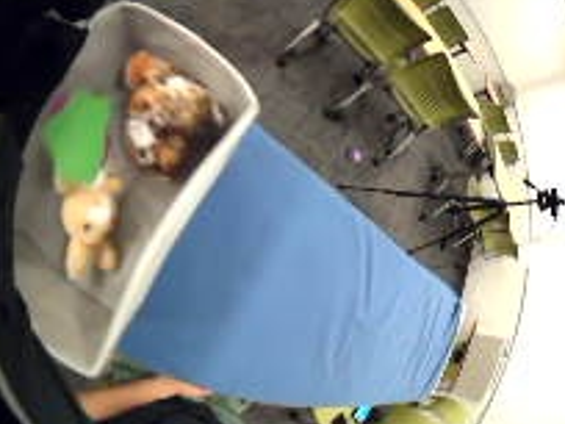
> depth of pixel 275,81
117.8 centimetres.
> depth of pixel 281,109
117.4 centimetres.
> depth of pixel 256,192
35.0 centimetres.
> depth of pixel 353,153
132.4 centimetres.
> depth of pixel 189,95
24.2 centimetres.
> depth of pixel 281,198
36.4 centimetres.
